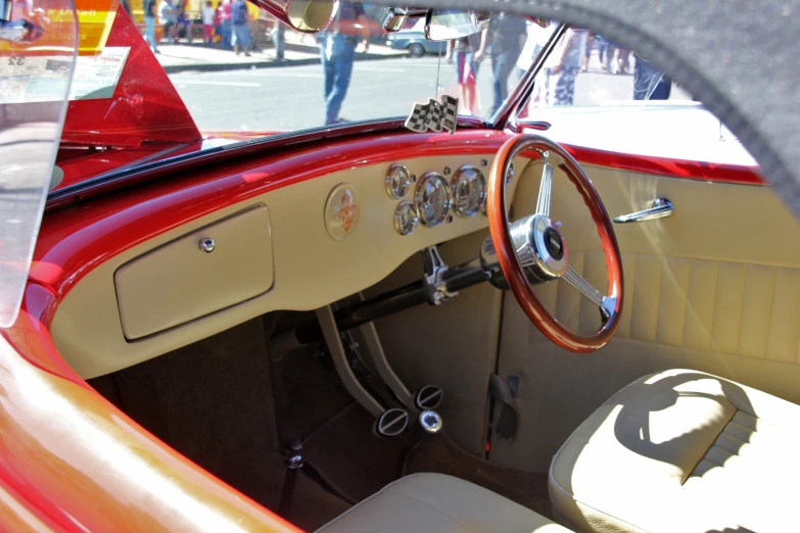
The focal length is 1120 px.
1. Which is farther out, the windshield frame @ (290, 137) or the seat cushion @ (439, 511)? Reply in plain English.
Of the windshield frame @ (290, 137) and the seat cushion @ (439, 511), the camera is farther from the windshield frame.
